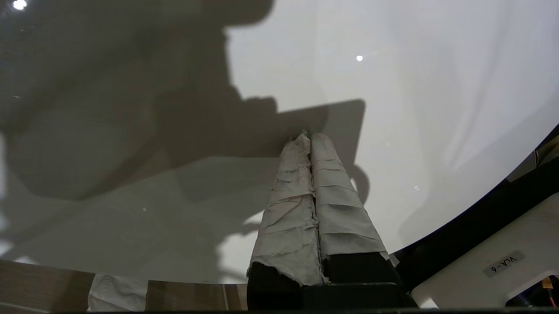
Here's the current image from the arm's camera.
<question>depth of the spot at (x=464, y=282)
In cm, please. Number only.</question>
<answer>30.5</answer>
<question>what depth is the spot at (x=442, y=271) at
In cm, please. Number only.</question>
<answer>32.4</answer>
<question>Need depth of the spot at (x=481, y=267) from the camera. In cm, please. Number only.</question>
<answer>30.2</answer>
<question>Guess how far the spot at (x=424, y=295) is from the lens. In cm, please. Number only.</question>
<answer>32.2</answer>
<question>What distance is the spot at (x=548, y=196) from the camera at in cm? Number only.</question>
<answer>30.6</answer>
